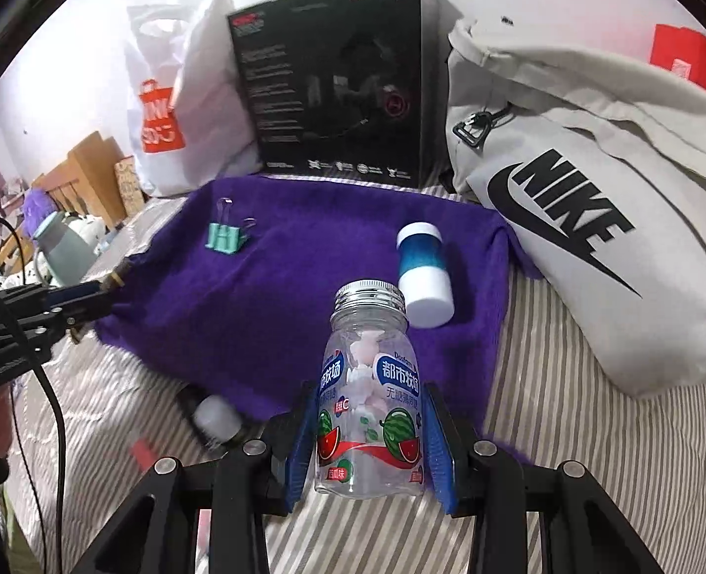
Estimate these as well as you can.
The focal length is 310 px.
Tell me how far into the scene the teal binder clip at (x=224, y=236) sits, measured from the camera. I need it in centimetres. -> Maybe 28.2 cm.
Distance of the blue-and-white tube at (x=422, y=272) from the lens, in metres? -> Depth: 0.195 m.
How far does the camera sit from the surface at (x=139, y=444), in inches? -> It's about 6.4 in away.
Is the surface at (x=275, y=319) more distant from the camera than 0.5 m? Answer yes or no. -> No
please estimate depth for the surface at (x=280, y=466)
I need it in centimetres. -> 6.6 cm, roughly.
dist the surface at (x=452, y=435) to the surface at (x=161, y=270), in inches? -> About 12.3 in, straight-line.
